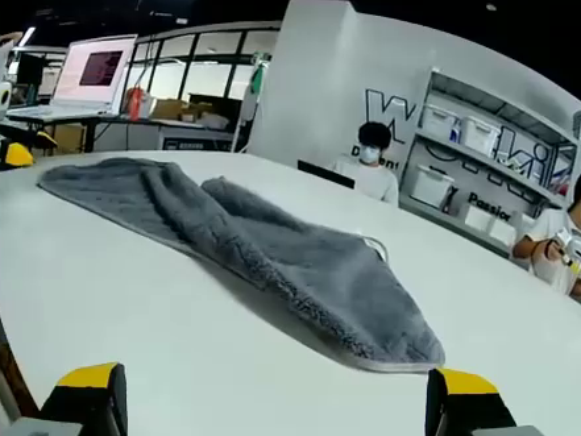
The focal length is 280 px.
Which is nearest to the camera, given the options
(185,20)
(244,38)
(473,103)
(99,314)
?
(99,314)

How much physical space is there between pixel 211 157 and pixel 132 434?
1.029 meters

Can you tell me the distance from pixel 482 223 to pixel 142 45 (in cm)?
615.9

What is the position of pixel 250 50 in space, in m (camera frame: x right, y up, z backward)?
(-0.547, 2.476, -3.523)

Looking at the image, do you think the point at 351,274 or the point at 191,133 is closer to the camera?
the point at 351,274

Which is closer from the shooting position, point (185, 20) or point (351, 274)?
point (351, 274)

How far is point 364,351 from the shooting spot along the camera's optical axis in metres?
0.215

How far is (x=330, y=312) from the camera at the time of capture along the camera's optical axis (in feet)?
0.804

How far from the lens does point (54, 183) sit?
0.370 m

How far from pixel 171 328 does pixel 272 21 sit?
4137 millimetres

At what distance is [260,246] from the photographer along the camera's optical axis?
349 millimetres

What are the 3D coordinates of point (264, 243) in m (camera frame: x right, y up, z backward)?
(-0.035, -0.033, -0.363)

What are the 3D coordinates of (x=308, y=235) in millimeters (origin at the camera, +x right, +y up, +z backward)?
(29, -27, -441)

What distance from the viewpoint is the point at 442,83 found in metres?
1.990

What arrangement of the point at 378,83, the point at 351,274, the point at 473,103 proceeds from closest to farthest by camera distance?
the point at 351,274, the point at 473,103, the point at 378,83

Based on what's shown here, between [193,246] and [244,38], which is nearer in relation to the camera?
[193,246]

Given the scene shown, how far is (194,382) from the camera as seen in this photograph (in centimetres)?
15.2

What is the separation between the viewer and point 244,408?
0.471ft

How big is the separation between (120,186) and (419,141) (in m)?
2.507

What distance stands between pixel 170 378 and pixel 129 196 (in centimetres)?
33.9

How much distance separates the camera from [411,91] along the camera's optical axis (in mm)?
2346

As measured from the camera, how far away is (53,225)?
26.4 centimetres

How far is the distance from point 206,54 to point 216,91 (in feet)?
2.561
